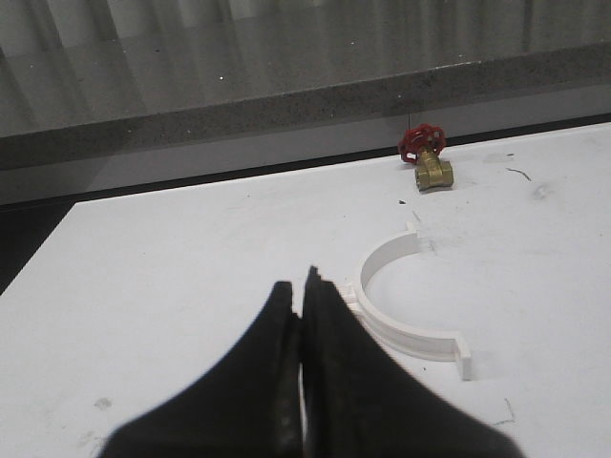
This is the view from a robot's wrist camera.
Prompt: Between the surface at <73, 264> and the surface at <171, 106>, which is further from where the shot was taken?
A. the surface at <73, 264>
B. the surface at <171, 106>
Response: B

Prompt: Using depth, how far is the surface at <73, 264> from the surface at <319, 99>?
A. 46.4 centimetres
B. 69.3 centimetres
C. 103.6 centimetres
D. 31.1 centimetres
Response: D

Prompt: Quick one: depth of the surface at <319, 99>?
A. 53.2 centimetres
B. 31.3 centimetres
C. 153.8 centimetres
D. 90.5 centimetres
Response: A

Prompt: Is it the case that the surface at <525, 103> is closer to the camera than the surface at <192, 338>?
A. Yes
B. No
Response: B

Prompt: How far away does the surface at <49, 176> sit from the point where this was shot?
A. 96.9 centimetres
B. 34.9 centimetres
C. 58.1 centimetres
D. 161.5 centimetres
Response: C

